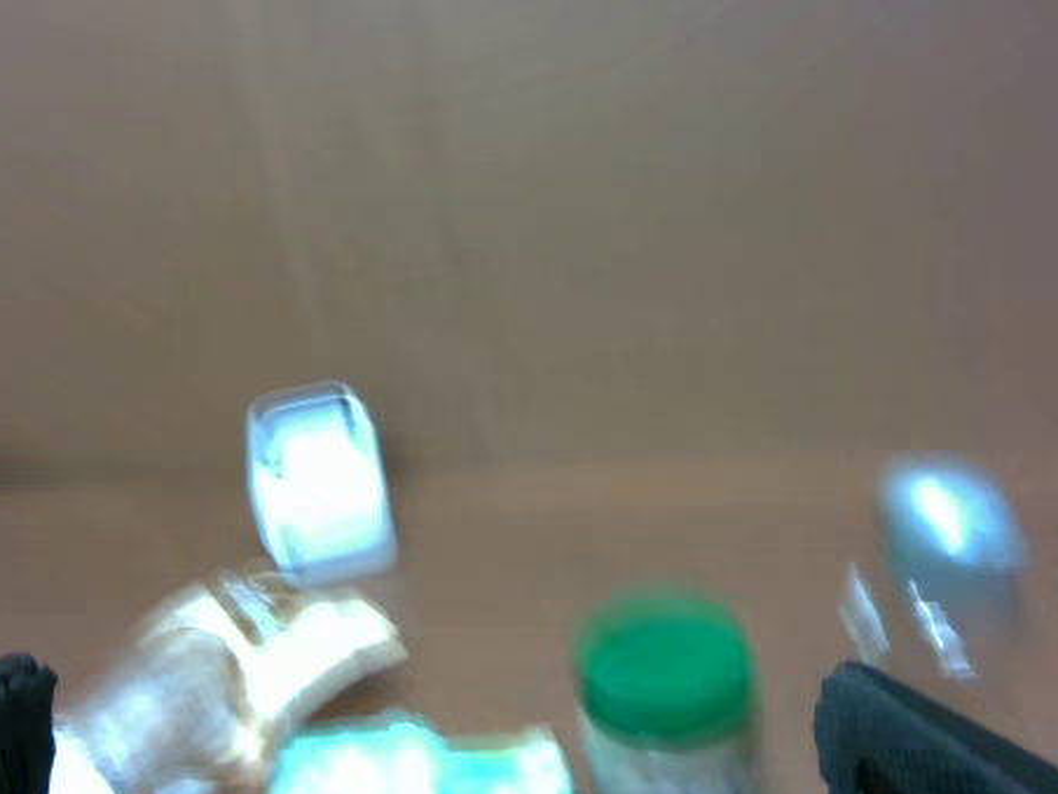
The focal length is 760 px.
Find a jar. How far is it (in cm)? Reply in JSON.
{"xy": [665, 675], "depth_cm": 26.3}
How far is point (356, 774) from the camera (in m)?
0.32
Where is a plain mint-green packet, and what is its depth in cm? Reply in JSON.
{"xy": [375, 783], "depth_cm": 31.2}
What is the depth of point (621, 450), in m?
0.63
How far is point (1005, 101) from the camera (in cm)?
46.9
